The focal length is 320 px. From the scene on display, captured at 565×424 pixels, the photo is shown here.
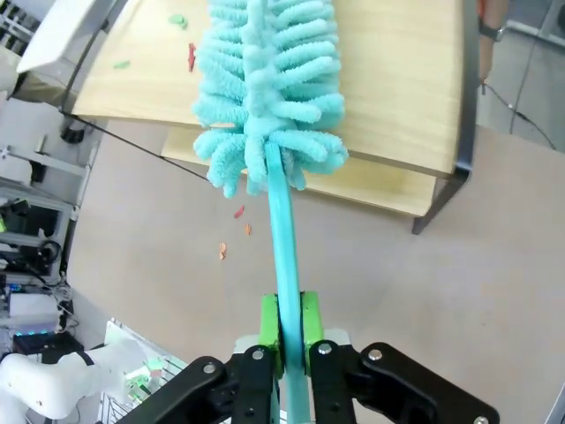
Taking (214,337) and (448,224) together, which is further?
(214,337)

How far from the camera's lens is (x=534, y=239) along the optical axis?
1.215 feet

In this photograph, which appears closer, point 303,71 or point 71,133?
point 303,71

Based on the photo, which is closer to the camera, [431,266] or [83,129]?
[431,266]

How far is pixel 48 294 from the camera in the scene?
197.9cm

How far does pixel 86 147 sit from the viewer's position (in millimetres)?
2080

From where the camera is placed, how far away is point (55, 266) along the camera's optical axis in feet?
6.514

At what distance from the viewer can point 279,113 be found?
5.55 inches

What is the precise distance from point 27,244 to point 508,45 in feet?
10.148

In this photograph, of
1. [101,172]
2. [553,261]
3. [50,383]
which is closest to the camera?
[553,261]

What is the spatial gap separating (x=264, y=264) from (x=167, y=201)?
254 mm

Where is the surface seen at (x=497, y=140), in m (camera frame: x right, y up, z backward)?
(0.344, 0.127, -0.409)

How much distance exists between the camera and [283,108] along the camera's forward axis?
0.457 feet

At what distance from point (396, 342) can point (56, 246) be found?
7.711 ft

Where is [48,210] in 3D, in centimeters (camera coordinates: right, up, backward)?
(-167.2, 8.4, -195.2)

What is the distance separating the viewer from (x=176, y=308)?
61.1 cm

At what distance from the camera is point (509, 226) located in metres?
0.391

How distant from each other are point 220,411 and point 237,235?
47.6 cm

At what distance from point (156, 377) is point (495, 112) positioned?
1567 millimetres

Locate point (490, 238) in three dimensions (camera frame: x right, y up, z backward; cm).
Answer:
(31.6, -2.5, -40.3)

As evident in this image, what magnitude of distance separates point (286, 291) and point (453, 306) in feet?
1.285

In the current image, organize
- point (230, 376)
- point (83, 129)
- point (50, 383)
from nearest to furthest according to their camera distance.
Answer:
point (230, 376) < point (50, 383) < point (83, 129)

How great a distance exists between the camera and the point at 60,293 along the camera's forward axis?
2.024 m
